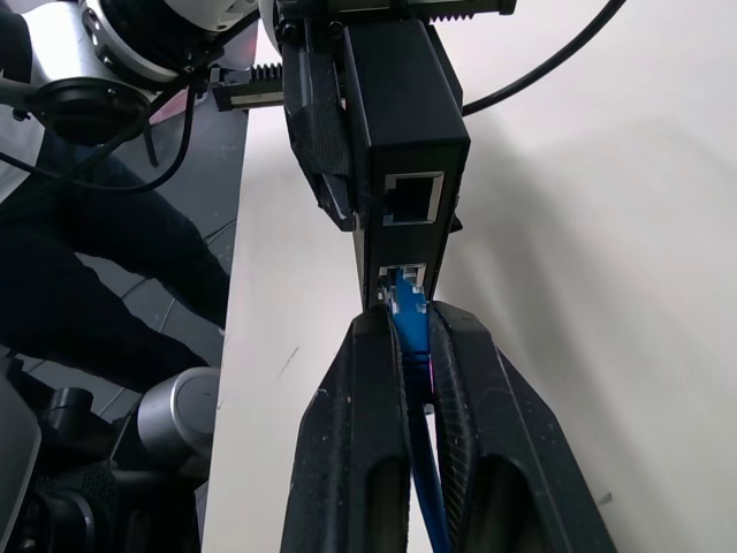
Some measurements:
Prompt: I'm wondering how far the spot at (86, 433) is from the spot at (275, 183). Give it in mm. Roughly is fine. Return JSON.
Response: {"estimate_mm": 343}

Prompt: Which is farther away in this picture, the spot at (86, 433) or the spot at (68, 123)? Return JSON.
Response: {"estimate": "spot at (86, 433)"}

Prompt: Depth reading at the spot at (304, 130)? Give it in mm. Roughly is fine. Return JSON.
Response: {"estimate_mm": 113}

Prompt: Which of the spot at (275, 183) and the spot at (377, 256) is at the front, depth-wise? Return JSON.
Response: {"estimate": "spot at (377, 256)"}

Prompt: From where this photo was taken, how far away is the spot at (143, 104)? Give it in mm. Roughly is fine. Return JSON.
Response: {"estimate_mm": 271}

Prompt: Is the spot at (179, 84) nearer than 530 mm to the camera or not? Return JSON.
Response: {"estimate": true}

